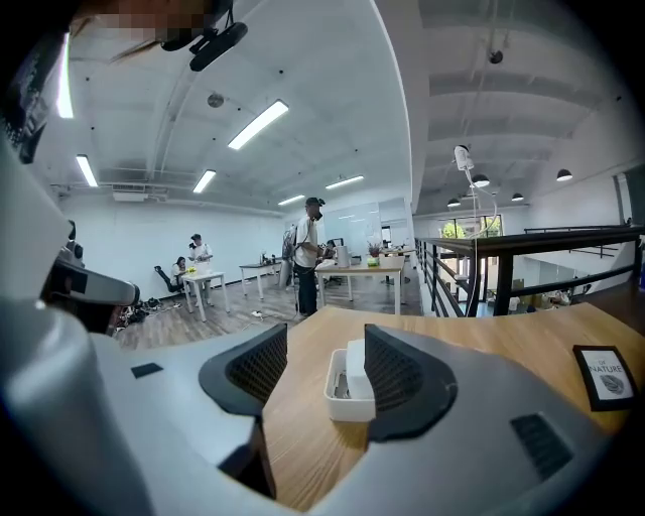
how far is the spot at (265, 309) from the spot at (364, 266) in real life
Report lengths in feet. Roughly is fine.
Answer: 6 ft.
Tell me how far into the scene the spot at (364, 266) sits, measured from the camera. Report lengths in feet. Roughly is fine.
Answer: 6 ft.
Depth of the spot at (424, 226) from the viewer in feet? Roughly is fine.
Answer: 16 ft.
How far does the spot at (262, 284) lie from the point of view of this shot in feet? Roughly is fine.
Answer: 15 ft.
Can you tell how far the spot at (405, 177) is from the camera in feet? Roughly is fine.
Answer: 13 ft.
